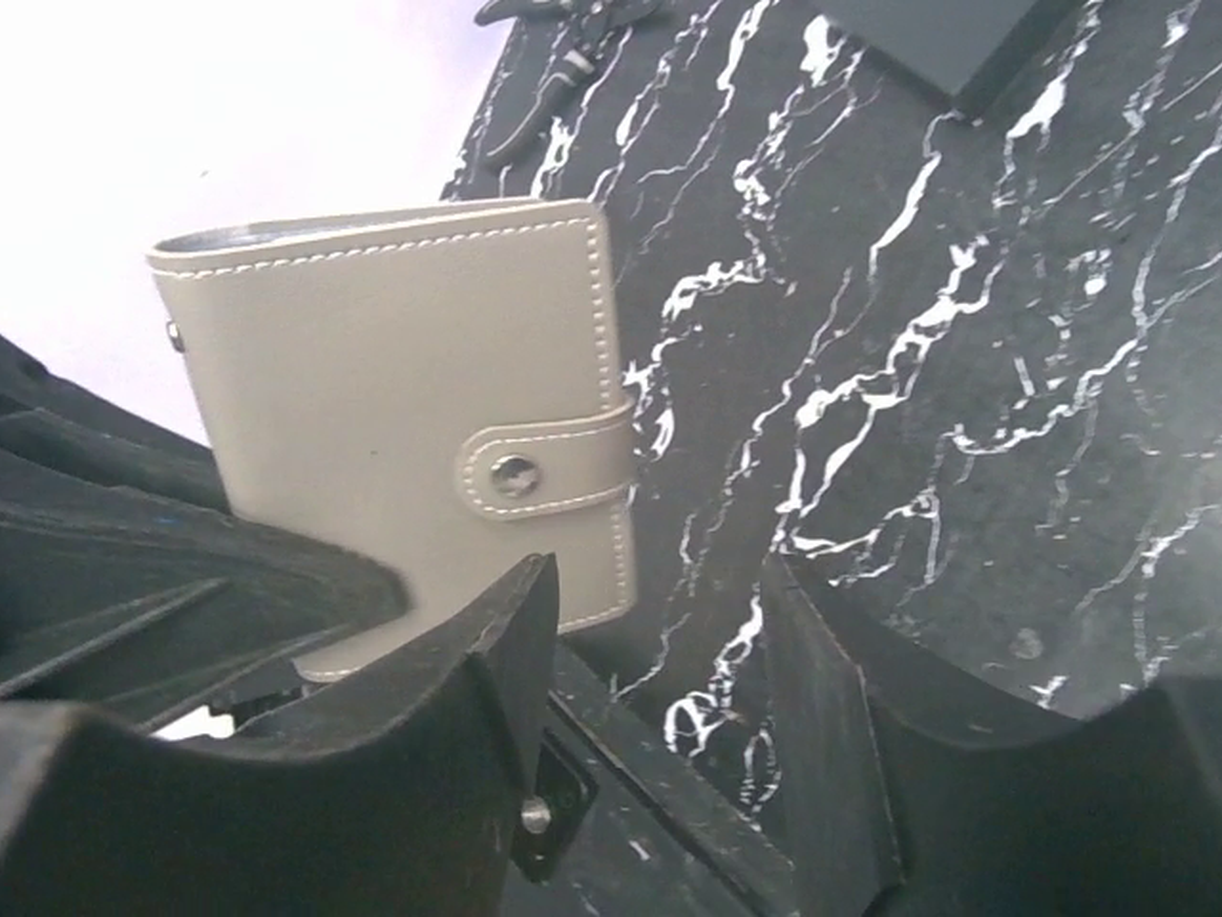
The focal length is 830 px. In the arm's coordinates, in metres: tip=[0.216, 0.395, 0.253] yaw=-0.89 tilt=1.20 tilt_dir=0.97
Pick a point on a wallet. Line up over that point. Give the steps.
Wallet: at (396, 339)
Going straight down, the gripper lands at: (1012, 618)
Error right in the image ~ -0.036 m
Error up in the image ~ 0.043 m
Image right, in the arm's axes = (cos(yaw), sin(yaw)) = (cos(-0.89), sin(-0.89)) = (0.629, -0.777)
Image up, in the arm's axes = (-sin(yaw), cos(yaw)) = (0.777, 0.629)
Move = error right * image right + error up * image up = -0.036 * (0.629, -0.777) + 0.043 * (0.777, 0.629) = (0.011, 0.055) m
Goal = tip + move = (0.216, 0.395) + (0.011, 0.055) = (0.227, 0.450) m
Distance to move = sqrt(0.011**2 + 0.055**2) = 0.056 m
Lined up before the move (within 0.02 m)? 0.056 >= 0.02, so no
